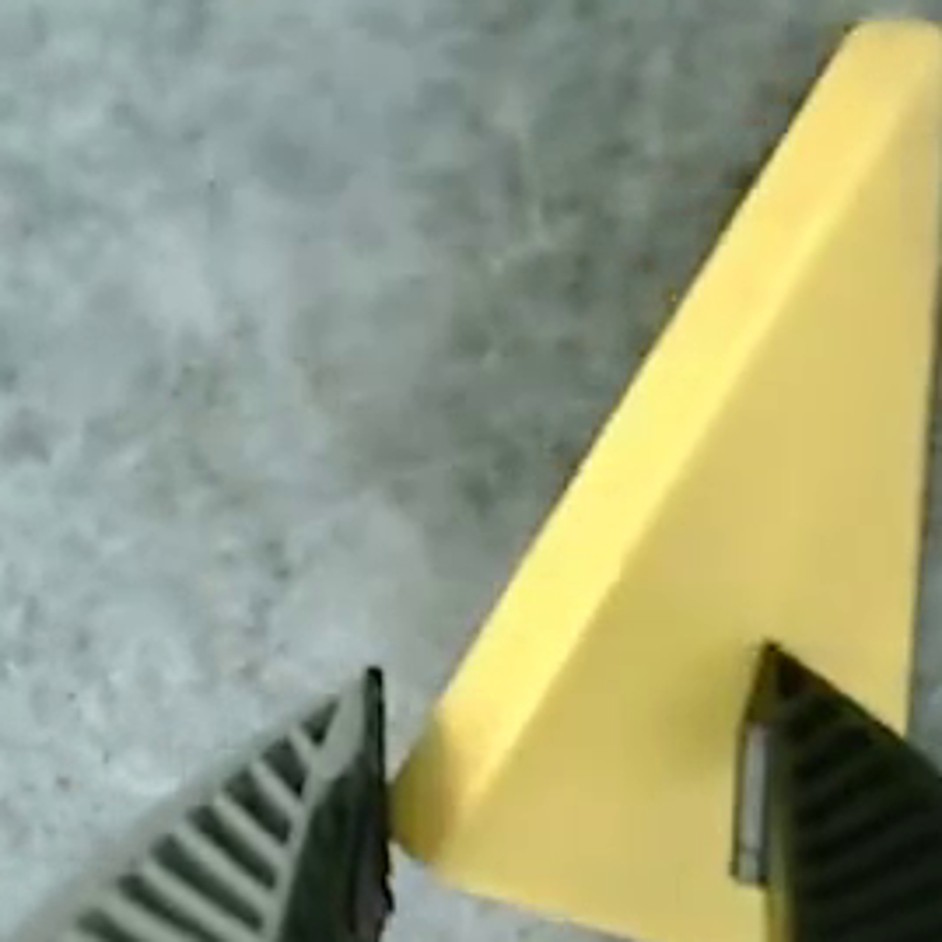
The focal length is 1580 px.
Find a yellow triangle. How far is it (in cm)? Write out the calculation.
Pixel: (740, 509)
Edge pixels: (559, 916), (938, 217)
Size in the image = √((938 - 559)² + (916 - 217)²) = 795 px
Actual size ≈ 6.0 cm
Depth = focal length × actual size / size in the image = 1580 × 6.0 / 795 = 11.9 cm
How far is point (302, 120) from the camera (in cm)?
11.1
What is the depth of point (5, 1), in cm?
10.6
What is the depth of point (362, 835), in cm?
11.3
